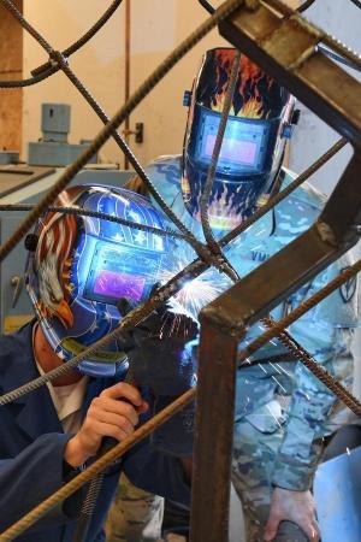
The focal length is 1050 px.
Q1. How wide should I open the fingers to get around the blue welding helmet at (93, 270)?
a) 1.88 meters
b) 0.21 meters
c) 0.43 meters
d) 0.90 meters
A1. b) 0.21 meters

